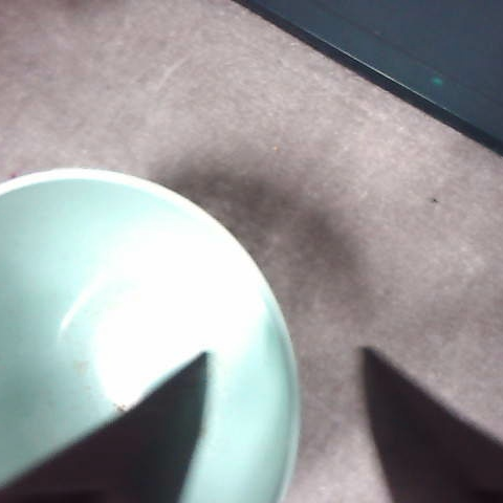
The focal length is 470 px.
The gripper tips — how far from the bowl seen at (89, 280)? Round it.

9 cm

